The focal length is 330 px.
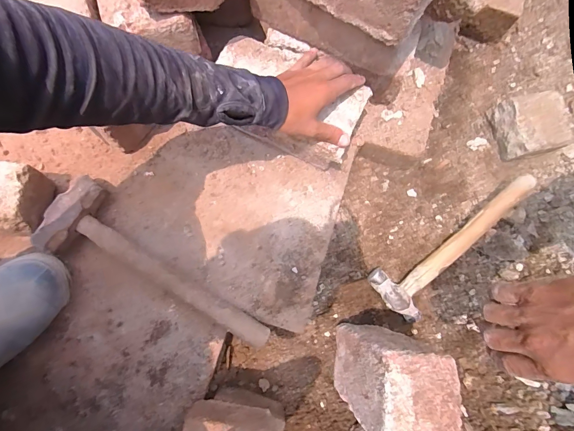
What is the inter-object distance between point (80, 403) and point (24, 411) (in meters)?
0.074

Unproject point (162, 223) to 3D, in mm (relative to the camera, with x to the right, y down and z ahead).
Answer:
(-189, 13, 498)

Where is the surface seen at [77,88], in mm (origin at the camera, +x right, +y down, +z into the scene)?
(-154, -93, 241)

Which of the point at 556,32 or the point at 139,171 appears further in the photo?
the point at 556,32

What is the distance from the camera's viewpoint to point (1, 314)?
0.403m

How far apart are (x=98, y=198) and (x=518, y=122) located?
69.7cm

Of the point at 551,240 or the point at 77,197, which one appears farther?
the point at 551,240

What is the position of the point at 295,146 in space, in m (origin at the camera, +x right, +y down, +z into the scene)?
(0.012, -0.100, 0.492)

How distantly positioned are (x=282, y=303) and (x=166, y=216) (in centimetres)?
21.8

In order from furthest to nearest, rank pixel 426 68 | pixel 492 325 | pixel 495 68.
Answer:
pixel 495 68 → pixel 426 68 → pixel 492 325

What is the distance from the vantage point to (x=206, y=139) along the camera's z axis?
535 millimetres

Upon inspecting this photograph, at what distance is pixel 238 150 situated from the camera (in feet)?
1.753

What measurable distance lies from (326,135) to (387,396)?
30.5cm

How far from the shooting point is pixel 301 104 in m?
0.398

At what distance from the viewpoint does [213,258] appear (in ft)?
1.597

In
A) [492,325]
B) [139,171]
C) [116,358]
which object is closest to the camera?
[492,325]

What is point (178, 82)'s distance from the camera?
295 mm

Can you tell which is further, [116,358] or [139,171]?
[139,171]

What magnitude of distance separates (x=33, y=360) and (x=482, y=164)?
2.631ft

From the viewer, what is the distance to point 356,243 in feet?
1.895

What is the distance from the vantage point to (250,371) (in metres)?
0.528

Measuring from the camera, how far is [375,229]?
58.2cm

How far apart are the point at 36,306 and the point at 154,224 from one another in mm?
184
